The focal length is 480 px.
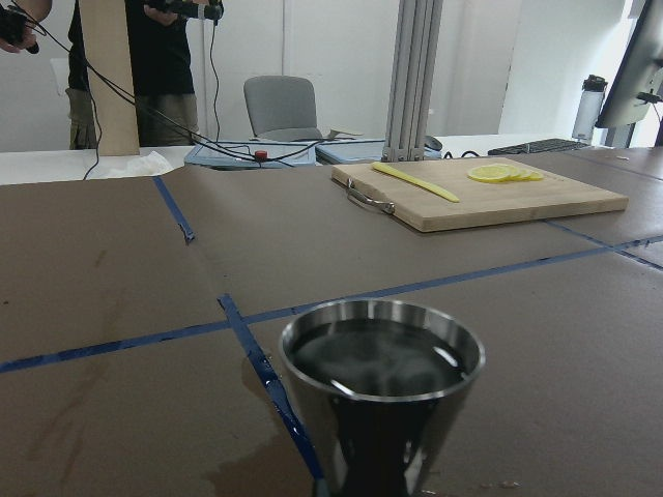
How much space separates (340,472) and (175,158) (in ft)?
3.66

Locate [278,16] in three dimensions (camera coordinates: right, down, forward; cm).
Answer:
(-27.7, -121.1, 247.7)

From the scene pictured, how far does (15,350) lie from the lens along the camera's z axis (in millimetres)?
294

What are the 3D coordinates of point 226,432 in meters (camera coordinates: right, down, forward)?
(-0.053, 0.091, 0.243)

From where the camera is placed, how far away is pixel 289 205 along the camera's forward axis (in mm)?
581

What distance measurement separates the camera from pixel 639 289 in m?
0.42

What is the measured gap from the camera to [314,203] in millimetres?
595

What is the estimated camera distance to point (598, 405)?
277mm

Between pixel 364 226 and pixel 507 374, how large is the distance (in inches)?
10.38

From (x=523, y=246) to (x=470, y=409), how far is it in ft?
0.91

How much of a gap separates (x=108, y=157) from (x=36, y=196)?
0.65 meters

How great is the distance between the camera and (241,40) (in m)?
2.45

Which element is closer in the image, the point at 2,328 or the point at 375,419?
the point at 375,419

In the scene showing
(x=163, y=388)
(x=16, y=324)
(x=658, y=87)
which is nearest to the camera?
(x=163, y=388)

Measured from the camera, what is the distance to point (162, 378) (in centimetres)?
27.8

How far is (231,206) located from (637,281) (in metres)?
0.42

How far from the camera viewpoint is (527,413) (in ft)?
0.88

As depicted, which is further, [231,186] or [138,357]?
[231,186]

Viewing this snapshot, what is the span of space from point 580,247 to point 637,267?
2.20 inches

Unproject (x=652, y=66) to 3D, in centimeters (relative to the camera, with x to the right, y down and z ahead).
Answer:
(80.5, -46.5, 120.3)

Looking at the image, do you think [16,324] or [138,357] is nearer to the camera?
[138,357]

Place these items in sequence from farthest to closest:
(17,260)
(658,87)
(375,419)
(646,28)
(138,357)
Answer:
1. (658,87)
2. (646,28)
3. (17,260)
4. (138,357)
5. (375,419)

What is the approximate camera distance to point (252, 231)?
0.50m
